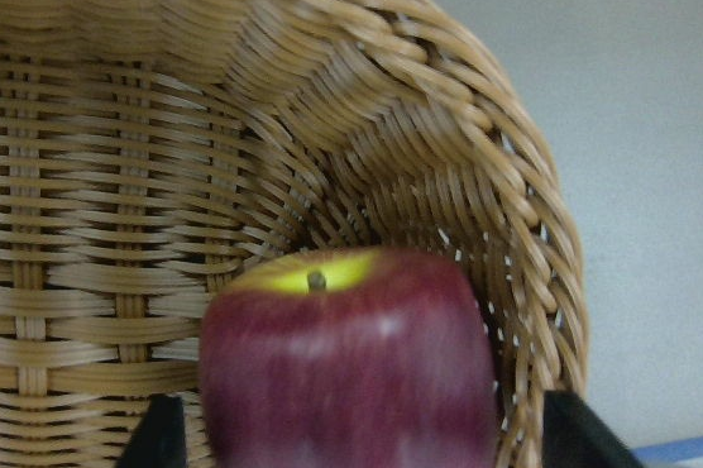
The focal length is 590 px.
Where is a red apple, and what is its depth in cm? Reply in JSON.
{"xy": [348, 362], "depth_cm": 13.6}
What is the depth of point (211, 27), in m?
0.146
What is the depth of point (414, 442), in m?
0.137
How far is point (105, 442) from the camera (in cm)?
19.1
